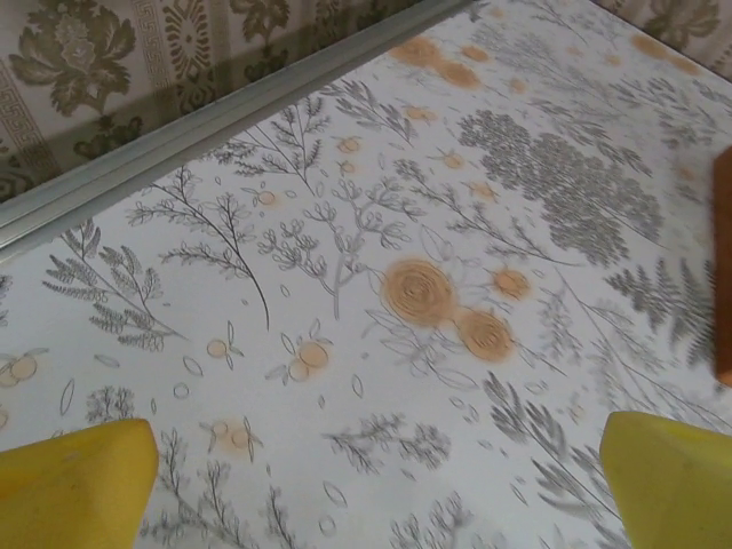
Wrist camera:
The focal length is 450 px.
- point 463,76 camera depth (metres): 0.348
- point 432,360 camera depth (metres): 0.215
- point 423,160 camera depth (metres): 0.287
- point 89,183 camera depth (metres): 0.228
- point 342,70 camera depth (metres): 0.319
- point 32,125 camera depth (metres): 0.243
